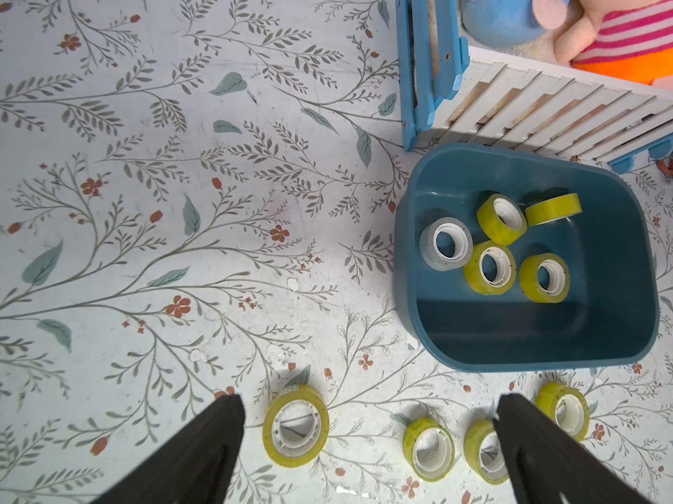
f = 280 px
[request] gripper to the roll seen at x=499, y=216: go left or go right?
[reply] right
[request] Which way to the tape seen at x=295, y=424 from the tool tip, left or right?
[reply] left
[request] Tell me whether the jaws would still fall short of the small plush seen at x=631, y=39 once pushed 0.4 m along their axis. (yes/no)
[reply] No
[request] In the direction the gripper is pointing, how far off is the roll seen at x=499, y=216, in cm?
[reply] 21.8
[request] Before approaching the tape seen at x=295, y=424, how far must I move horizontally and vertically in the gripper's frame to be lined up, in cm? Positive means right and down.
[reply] [-6.5, 12.9]
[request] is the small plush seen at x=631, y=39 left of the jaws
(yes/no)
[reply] No
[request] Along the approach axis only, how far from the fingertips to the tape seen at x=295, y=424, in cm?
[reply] 7.9
